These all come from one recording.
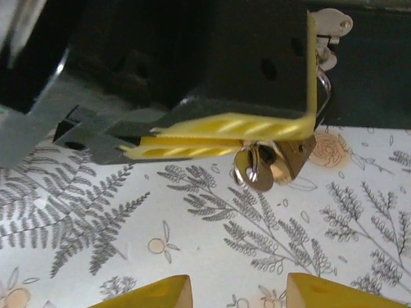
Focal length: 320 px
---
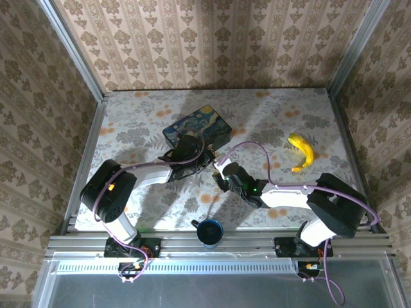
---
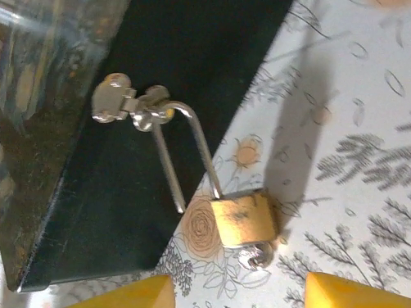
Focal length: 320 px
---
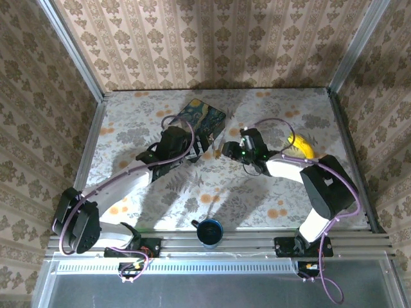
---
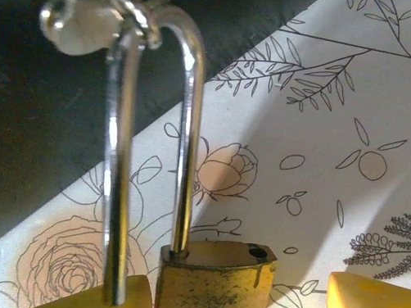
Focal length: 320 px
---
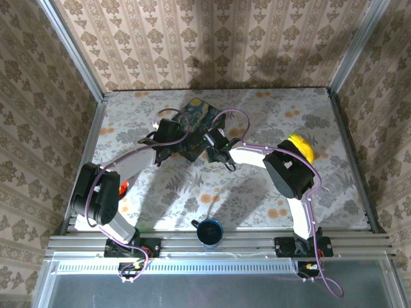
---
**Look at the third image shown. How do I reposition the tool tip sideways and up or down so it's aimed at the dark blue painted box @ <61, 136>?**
Translate 82 millimeters left and 23 millimeters up.

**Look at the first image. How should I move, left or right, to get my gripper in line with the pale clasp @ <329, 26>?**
Going by the photo, right.

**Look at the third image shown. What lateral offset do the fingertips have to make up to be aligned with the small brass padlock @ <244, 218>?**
Around 4 millimeters right.

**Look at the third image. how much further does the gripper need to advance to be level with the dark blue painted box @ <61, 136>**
71 millimeters.

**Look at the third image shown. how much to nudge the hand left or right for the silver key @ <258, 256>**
About 11 millimeters right.

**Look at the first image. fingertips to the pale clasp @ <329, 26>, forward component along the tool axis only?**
Approx. 81 millimeters.

